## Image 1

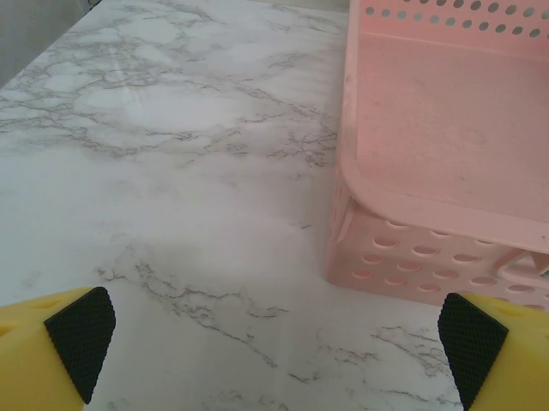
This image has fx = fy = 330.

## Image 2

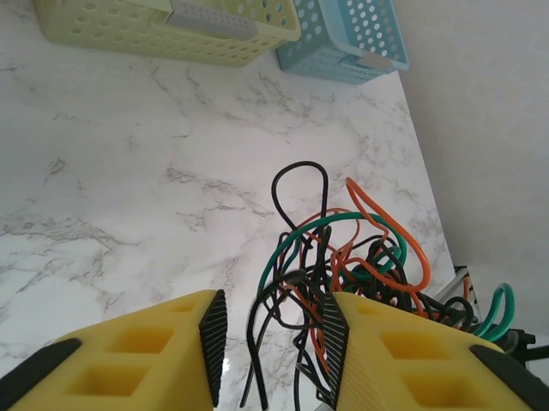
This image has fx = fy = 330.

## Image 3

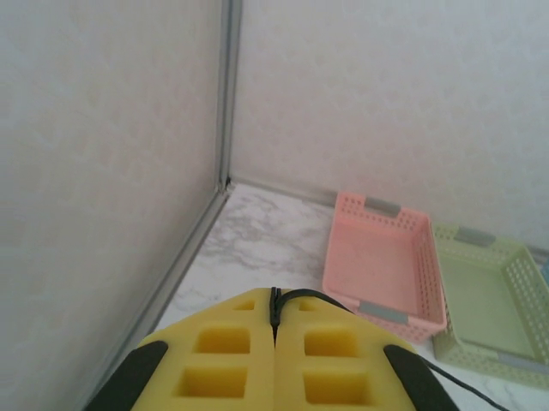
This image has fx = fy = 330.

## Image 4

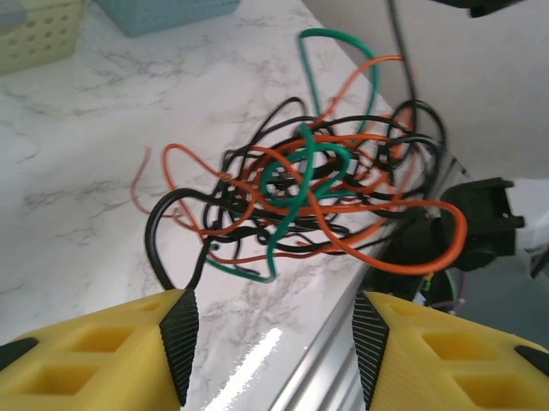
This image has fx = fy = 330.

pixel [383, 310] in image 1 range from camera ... 16 cm
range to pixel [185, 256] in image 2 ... 28 cm
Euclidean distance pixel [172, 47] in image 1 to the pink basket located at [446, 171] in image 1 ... 25 cm
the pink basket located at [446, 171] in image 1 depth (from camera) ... 21 cm
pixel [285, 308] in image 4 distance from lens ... 34 cm
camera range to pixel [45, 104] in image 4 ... 30 cm
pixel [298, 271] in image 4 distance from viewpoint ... 36 cm
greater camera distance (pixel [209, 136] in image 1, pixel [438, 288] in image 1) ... Pixel [209, 136] in image 1
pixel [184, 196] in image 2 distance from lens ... 29 cm
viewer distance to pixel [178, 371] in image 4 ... 8 cm
